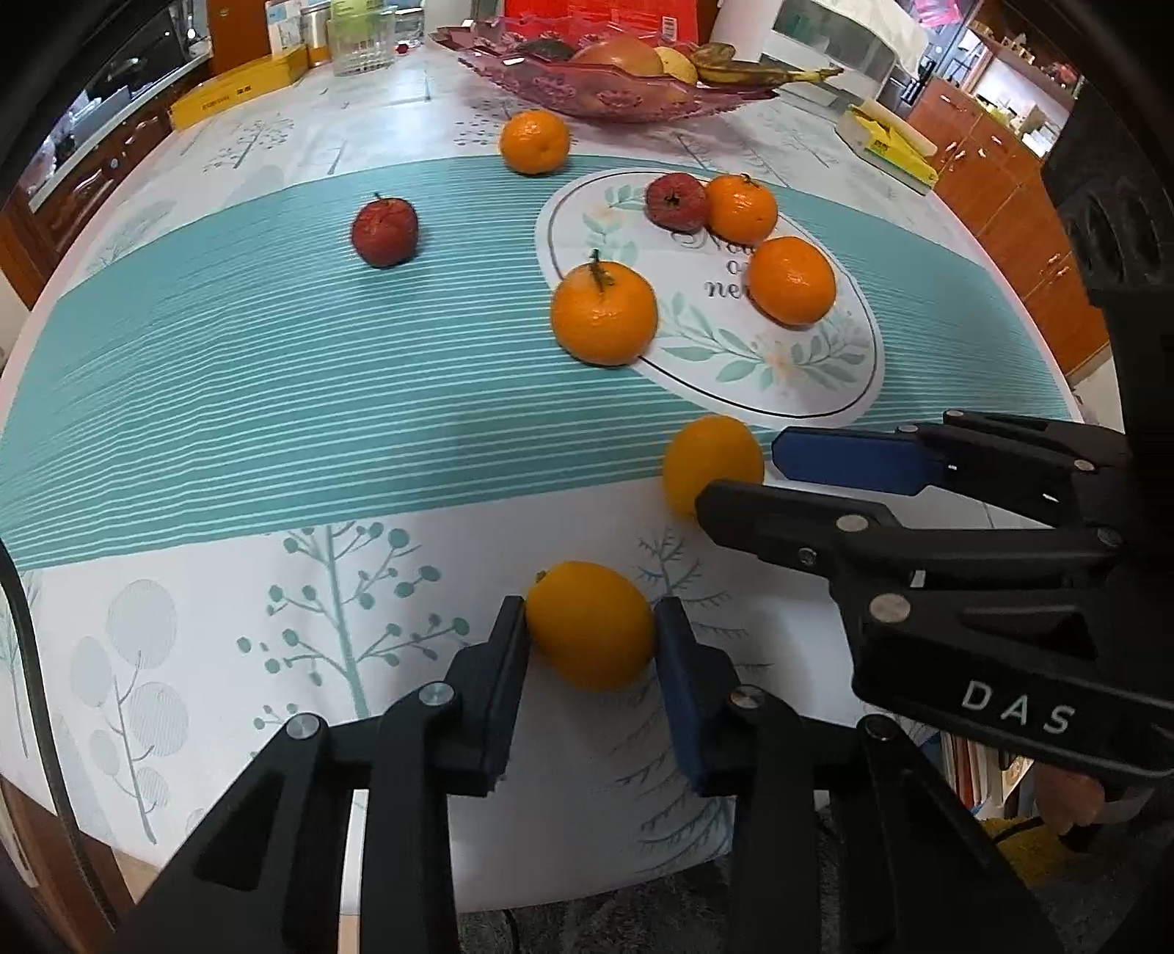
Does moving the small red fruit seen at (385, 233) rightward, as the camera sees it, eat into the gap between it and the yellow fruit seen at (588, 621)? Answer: Yes
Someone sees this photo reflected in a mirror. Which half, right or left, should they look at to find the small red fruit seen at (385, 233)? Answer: Right
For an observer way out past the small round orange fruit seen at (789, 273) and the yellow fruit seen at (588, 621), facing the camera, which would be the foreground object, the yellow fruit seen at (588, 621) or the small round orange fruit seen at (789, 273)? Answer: The small round orange fruit
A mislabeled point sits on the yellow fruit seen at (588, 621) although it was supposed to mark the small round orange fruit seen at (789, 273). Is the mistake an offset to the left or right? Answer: Left
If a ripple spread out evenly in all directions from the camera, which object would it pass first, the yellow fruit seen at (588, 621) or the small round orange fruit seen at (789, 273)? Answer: The yellow fruit
